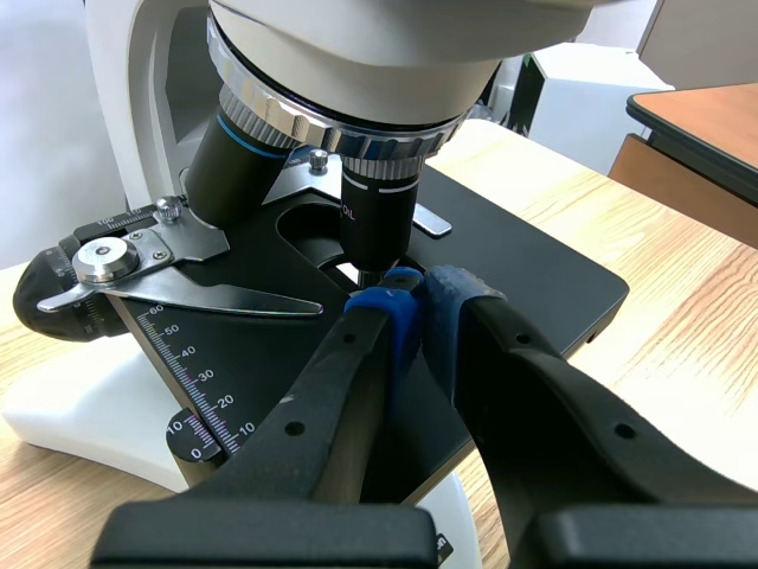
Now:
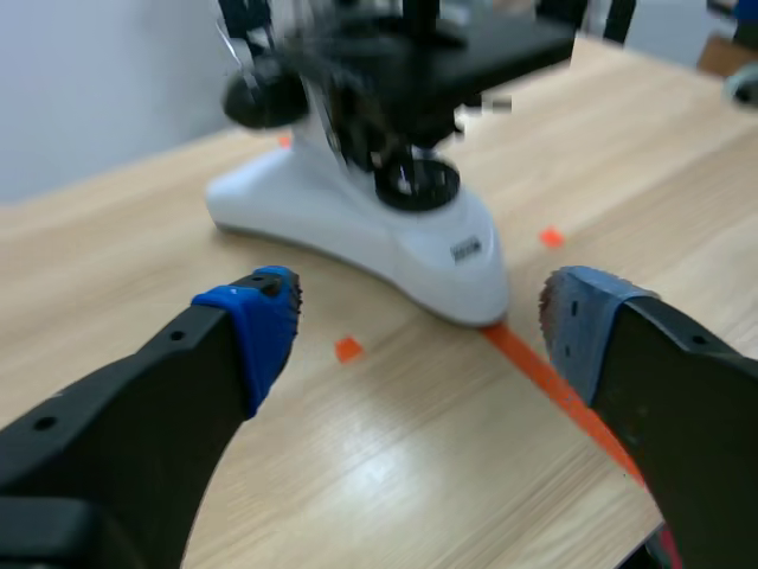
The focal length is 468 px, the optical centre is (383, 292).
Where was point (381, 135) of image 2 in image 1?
hidden
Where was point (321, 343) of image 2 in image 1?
out of view
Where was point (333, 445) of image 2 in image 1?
out of view
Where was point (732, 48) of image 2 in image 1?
[648, 150]
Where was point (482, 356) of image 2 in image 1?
out of view
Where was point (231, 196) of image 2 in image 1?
[45, 415]
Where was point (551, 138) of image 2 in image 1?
hidden
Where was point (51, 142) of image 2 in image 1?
out of view
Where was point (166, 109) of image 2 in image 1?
[27, 153]
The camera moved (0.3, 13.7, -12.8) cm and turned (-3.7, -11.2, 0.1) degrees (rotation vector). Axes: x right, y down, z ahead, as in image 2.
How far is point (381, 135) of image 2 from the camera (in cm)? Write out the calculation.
Same point in image 1: hidden, so can't triangulate
Estimated depth: about 29.0 cm
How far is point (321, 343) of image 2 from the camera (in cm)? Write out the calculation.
Same point in image 1: out of view, so can't triangulate
Estimated depth: about 36.2 cm
